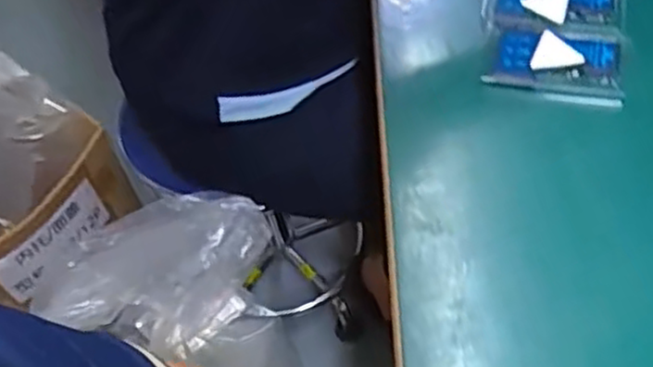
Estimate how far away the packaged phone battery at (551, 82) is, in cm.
61.8
